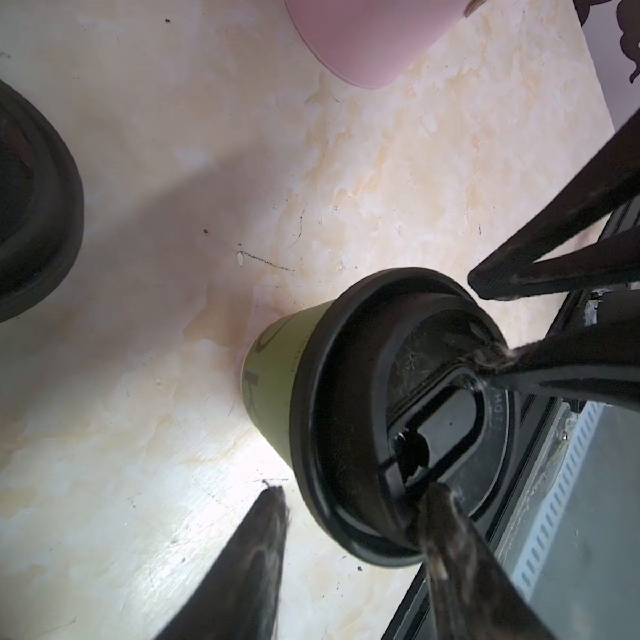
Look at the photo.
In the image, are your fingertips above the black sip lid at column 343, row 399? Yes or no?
No
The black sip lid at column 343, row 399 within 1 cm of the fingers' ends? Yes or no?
No
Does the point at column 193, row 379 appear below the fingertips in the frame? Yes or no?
No
